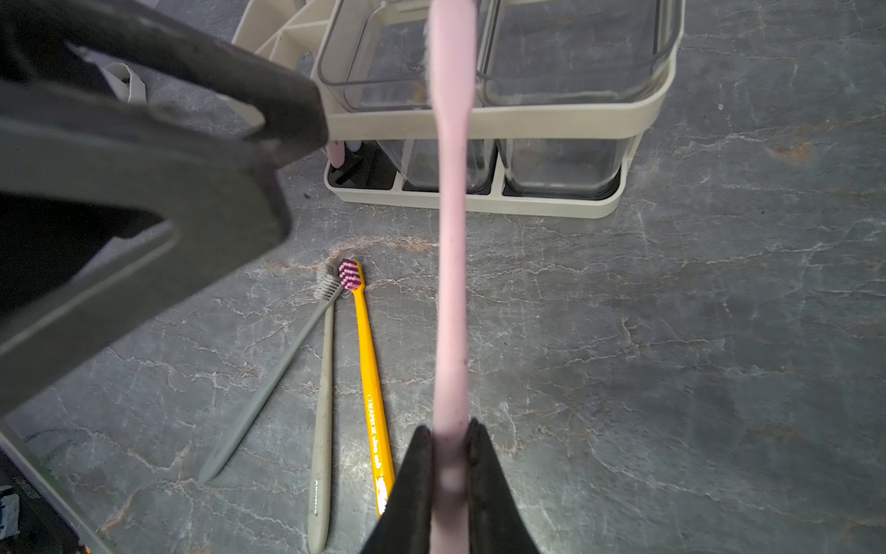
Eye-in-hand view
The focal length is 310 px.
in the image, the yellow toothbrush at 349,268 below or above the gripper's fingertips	above
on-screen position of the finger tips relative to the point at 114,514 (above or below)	above
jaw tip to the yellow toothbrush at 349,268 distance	16.8 cm
